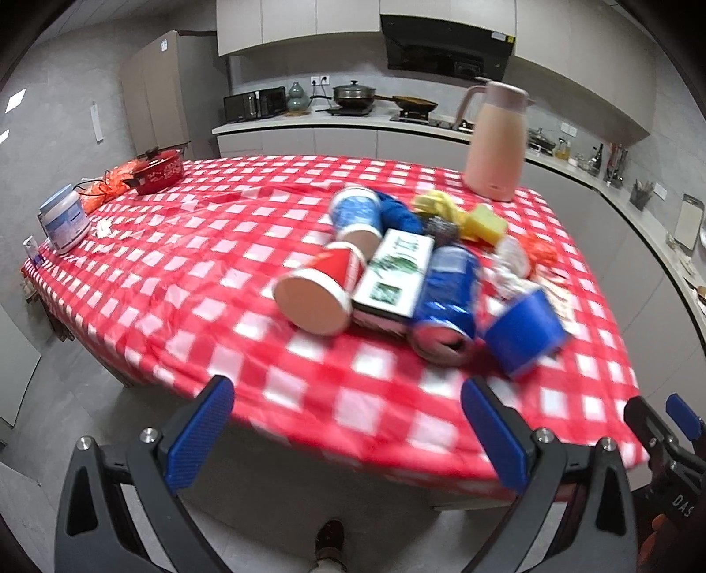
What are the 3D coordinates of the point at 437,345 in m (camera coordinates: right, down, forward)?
(0.078, 0.038, 0.214)

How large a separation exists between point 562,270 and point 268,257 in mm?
456

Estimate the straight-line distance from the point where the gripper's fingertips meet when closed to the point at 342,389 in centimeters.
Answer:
8.4

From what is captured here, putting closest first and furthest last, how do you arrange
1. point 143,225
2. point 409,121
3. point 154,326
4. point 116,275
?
point 154,326 → point 116,275 → point 143,225 → point 409,121

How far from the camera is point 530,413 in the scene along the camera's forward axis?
0.616 feet

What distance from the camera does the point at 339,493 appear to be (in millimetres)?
812

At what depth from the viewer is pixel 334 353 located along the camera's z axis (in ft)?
0.795

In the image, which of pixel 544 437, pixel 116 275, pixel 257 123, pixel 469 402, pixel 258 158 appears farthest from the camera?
pixel 257 123

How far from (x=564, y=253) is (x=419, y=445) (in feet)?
1.438

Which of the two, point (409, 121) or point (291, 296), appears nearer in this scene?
point (291, 296)

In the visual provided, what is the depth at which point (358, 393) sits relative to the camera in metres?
0.201

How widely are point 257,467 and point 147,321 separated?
0.883 m

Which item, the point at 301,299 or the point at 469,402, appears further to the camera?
the point at 301,299

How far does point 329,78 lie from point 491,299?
231.0cm

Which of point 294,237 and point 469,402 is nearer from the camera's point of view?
point 469,402

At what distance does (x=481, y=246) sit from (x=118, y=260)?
61.8 centimetres

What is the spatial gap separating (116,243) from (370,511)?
1118 millimetres

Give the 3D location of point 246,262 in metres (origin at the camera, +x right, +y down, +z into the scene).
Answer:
(-0.129, -0.051, 0.338)

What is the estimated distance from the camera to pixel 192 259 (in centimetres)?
34.6

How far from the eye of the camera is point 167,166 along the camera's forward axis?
568mm

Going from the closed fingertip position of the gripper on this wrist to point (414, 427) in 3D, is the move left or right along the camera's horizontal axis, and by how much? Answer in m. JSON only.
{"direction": "right", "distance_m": 0.054}

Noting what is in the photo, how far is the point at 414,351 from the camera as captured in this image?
22.9cm

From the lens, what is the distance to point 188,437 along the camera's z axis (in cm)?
7.0

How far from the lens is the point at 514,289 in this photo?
272 mm

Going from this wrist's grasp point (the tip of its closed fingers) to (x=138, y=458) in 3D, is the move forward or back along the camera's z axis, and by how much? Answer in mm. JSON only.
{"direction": "back", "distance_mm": 78}

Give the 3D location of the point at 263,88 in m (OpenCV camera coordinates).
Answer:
(-0.737, -1.932, 1.809)

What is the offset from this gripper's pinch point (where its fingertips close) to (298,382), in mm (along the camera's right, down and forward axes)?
(-38, 33, 83)
